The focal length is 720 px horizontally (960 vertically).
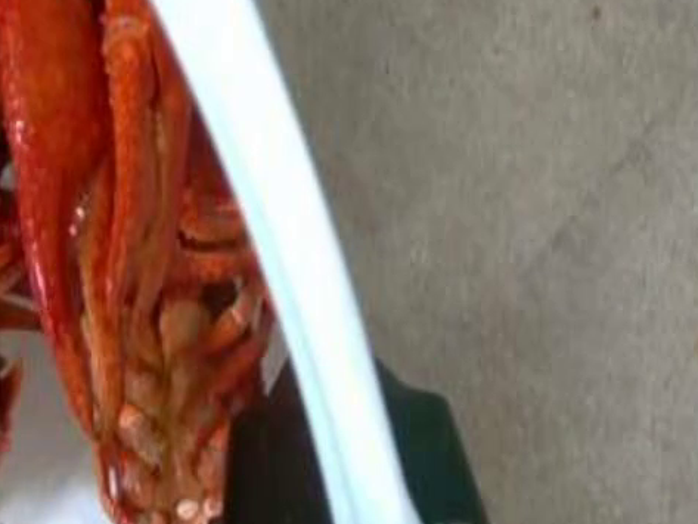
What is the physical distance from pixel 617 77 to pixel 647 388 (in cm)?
21.7

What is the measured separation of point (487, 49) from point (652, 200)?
181 millimetres

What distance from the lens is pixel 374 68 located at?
0.708 metres

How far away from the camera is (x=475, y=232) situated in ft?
2.316

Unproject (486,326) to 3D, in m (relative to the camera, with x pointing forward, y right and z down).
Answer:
(0.711, 0.131, 0.048)

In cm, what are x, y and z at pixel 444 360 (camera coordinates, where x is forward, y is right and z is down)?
(71.7, 9.3, 7.4)

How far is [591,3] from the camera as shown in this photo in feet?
2.231

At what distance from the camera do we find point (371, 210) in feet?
2.348

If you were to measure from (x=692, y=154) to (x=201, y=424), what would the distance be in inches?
25.42

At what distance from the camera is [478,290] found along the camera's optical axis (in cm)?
70.9

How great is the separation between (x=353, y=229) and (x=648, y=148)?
0.885ft

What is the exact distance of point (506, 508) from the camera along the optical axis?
0.714 m

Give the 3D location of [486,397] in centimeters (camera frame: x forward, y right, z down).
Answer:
(71.5, 13.2, 10.0)

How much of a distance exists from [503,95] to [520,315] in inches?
6.12

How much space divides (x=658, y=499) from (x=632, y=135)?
0.852 ft

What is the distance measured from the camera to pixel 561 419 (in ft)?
2.334

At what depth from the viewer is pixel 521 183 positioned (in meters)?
0.699

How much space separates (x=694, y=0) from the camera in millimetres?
671
